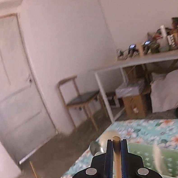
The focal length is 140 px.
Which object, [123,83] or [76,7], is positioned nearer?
[123,83]

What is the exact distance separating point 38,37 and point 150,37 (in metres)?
1.56

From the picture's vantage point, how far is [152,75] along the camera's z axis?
5.287 ft

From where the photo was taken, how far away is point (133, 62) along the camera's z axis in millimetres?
1191

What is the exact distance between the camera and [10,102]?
1.58 meters

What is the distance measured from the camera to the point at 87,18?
2.29 metres

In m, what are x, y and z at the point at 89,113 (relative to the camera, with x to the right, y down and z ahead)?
(0.006, 0.272, 1.564)

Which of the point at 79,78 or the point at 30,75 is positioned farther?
the point at 79,78

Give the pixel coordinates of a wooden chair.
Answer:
[79,97]

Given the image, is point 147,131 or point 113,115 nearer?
point 147,131

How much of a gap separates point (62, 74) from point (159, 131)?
166.5cm

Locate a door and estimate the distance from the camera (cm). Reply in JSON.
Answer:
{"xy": [4, 79], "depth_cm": 155.2}

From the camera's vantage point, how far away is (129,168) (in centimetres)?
7.5

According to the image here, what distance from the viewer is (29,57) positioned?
1692 mm

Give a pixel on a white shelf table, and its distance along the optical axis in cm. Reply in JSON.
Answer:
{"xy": [149, 61], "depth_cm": 107.7}

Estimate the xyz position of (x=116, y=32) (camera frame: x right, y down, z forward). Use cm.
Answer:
(48.3, -111.5, 250.0)

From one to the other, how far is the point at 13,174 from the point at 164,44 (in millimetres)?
2266

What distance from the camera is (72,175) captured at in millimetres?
390

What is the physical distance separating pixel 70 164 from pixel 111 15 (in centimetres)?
256.9

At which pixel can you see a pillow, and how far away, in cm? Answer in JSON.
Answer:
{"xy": [169, 91], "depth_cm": 140.0}

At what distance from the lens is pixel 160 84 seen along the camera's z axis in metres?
1.42
